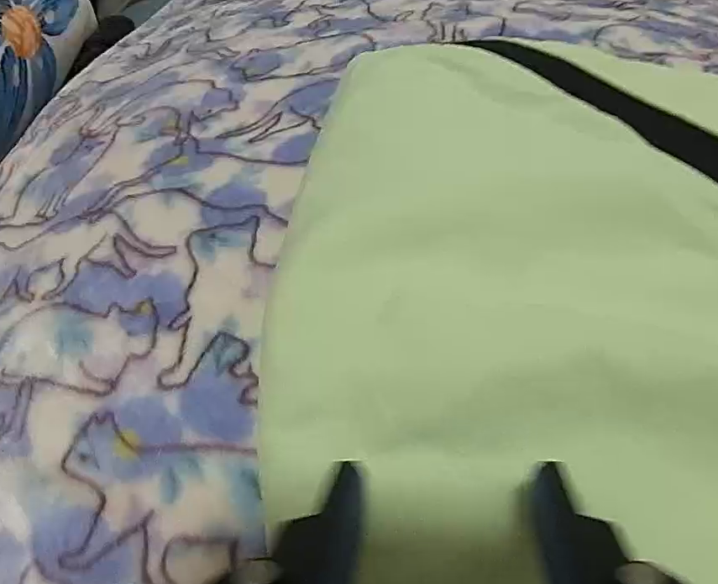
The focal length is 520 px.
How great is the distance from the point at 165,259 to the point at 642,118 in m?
0.244

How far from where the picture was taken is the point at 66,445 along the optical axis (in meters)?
0.189

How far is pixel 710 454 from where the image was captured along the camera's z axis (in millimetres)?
112

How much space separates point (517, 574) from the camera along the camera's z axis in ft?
0.333

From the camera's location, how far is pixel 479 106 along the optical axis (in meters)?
0.215

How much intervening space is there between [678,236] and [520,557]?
0.131 meters

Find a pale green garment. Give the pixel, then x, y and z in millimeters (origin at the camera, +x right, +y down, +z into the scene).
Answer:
(569, 316), at (62, 6, 143)

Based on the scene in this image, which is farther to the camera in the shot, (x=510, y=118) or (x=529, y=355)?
(x=510, y=118)

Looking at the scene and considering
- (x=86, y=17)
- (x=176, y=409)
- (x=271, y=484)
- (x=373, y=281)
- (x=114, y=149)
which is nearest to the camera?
(x=271, y=484)

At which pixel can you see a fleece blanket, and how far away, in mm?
(125, 247), 266 mm

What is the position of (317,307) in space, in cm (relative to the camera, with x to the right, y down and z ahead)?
(-1.3, 0.5, 15.8)

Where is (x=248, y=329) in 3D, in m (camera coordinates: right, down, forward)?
(-0.048, 0.015, 0.219)

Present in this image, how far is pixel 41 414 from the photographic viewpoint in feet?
0.660

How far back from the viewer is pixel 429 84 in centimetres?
22.9

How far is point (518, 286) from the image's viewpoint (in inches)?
6.06

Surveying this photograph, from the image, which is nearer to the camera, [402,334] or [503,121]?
[402,334]

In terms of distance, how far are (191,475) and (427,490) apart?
0.332 ft

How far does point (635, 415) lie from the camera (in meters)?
0.123

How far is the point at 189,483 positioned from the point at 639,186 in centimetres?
20.7
